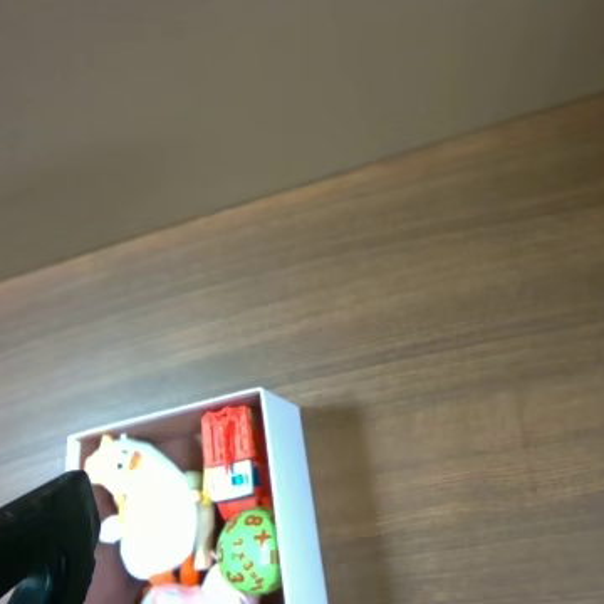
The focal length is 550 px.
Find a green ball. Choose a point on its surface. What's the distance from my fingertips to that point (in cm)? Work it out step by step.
Where the fingertips would meet: pixel (369, 500), depth: about 9.5 cm
Green ball: pixel (247, 551), depth: about 41.1 cm
Forward = object depth - fingertip depth = 41.1 - 9.5 = 31.6 cm
Right of the fingertips: about -9.3 cm
Down from the fingertips: about 15.5 cm
Distance = sqrt(forward^2 + right^2 + down^2) = sqrt(31.6^2 + (-9.3)^2 + 15.5^2) = 36.4 cm
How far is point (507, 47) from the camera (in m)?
0.510
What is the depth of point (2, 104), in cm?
46.1
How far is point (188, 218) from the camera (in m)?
0.662
